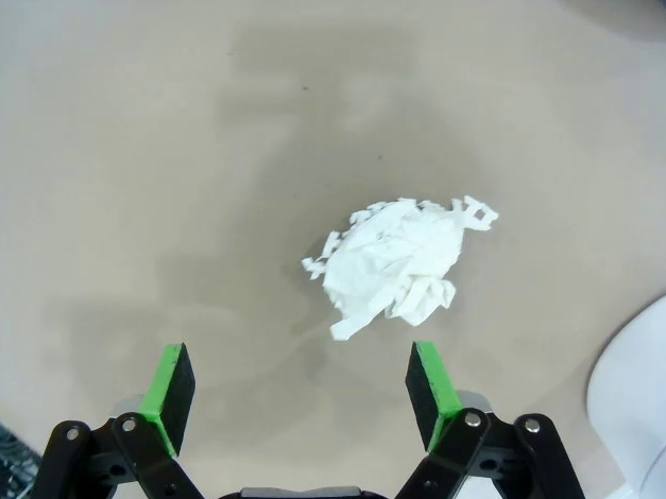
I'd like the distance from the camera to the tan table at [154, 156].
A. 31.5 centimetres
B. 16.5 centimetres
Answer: B.
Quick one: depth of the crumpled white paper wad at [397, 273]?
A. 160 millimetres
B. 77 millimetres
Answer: A.
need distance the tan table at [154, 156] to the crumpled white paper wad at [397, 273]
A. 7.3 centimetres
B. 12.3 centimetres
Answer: B.
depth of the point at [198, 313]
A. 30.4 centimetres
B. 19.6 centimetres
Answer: B.
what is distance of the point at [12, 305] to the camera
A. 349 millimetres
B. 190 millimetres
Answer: B.
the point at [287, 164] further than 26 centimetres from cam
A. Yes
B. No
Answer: B.
